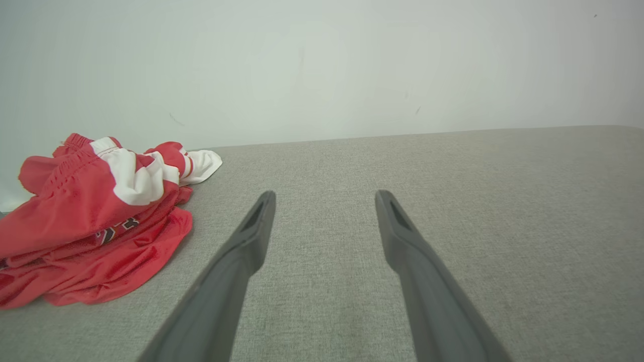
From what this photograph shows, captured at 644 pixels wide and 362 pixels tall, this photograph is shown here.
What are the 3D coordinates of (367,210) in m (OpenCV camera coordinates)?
(0.047, 0.020, 0.257)

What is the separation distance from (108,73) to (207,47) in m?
0.241

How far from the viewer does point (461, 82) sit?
557 millimetres

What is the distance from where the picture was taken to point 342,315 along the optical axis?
0.178m

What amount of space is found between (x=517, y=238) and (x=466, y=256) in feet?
0.190

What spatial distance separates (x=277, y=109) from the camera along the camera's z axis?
1.894 ft

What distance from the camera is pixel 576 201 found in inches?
9.94

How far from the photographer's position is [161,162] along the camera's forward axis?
26.5 centimetres

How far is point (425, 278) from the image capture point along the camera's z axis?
6.8cm

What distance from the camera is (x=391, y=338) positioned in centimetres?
16.4

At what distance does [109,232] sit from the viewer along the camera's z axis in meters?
0.215

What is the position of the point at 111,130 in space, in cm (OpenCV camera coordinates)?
(-52.9, -15.4, 59.0)

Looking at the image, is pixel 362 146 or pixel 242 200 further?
pixel 362 146

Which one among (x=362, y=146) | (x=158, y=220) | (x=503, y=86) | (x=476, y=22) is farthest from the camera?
(x=503, y=86)

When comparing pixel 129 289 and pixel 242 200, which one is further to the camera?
pixel 242 200

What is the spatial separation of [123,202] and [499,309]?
30.5 centimetres

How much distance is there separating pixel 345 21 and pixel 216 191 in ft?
1.417

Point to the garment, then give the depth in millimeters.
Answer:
(90, 221), 190 millimeters
